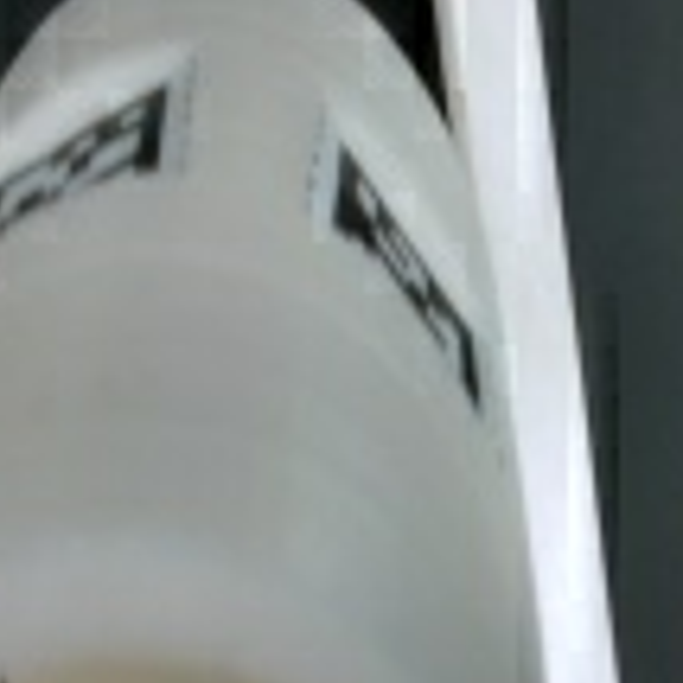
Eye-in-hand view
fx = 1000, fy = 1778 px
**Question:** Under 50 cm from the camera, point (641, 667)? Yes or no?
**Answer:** Yes.

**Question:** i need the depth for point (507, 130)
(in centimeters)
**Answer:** Around 25.0 cm.

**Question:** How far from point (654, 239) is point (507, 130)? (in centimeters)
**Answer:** Around 5.7 cm.

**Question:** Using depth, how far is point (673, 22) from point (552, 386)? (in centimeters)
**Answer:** Around 7.4 cm.

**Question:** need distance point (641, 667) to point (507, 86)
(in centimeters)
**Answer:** Around 10.5 cm.

